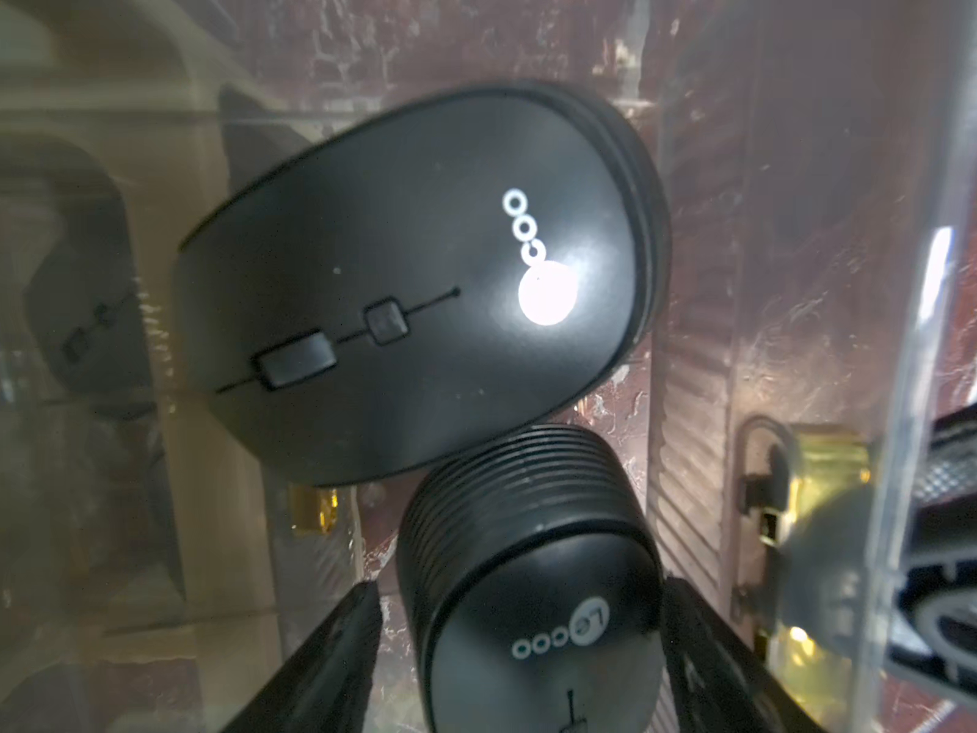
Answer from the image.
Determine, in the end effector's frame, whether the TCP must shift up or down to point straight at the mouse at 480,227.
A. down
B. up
B
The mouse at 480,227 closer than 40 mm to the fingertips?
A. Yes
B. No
B
